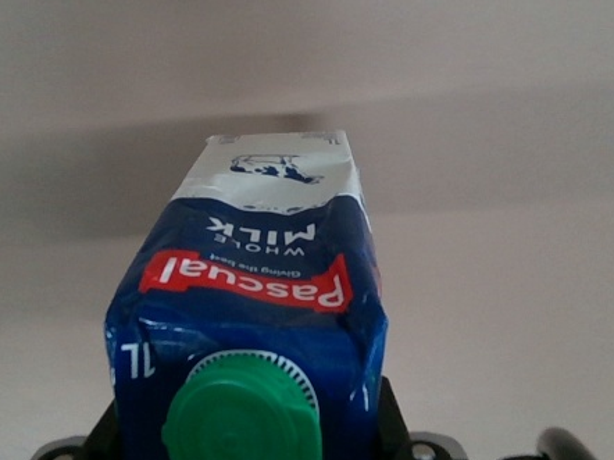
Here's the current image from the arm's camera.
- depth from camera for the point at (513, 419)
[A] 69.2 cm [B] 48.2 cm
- [B]
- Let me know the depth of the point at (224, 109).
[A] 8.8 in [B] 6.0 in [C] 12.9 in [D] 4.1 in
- [C]
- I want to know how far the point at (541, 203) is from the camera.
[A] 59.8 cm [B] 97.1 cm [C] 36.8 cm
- [C]
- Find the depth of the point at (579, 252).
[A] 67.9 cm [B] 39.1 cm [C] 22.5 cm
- [B]
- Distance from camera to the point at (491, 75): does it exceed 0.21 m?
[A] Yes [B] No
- [A]
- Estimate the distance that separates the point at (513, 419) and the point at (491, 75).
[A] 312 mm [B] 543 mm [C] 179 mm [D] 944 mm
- [A]
